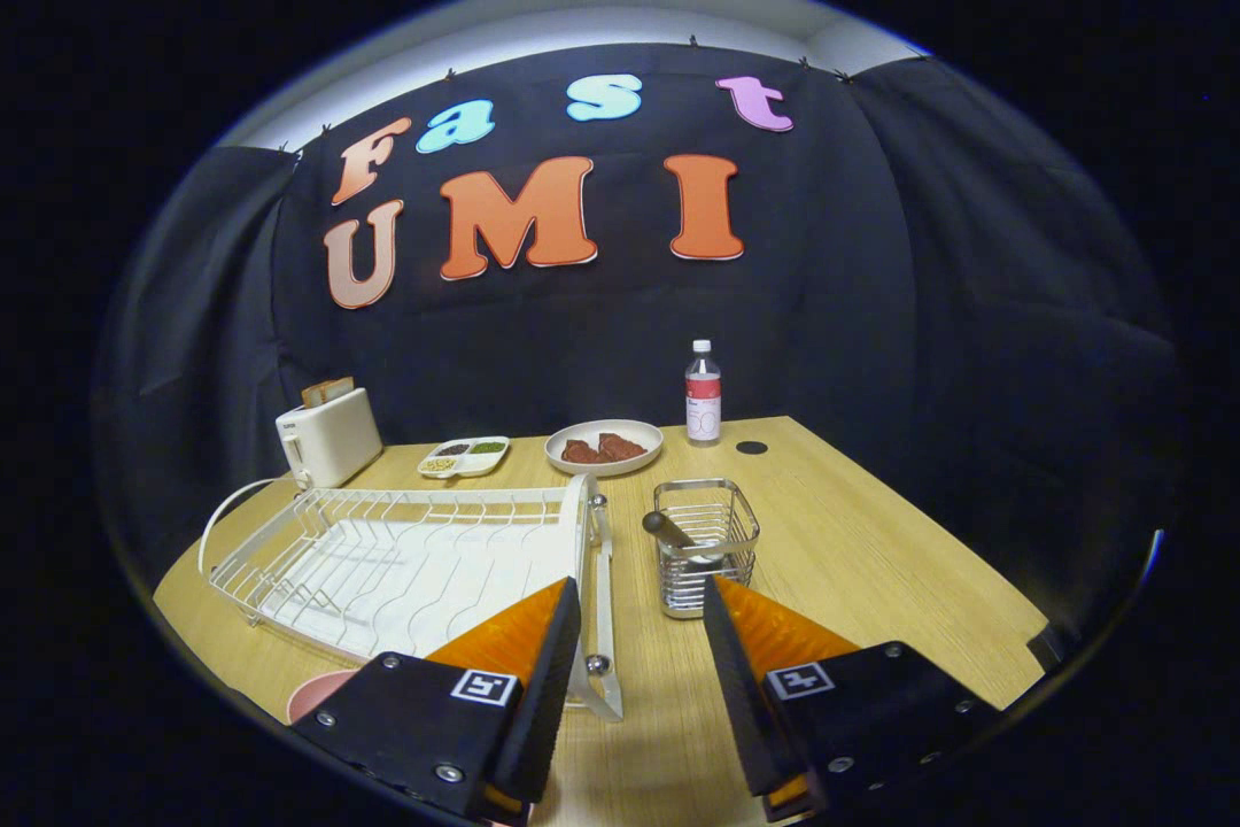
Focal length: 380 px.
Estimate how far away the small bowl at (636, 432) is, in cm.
62.6
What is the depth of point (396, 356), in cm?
72.0
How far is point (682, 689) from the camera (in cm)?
18.8
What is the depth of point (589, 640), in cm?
24.1
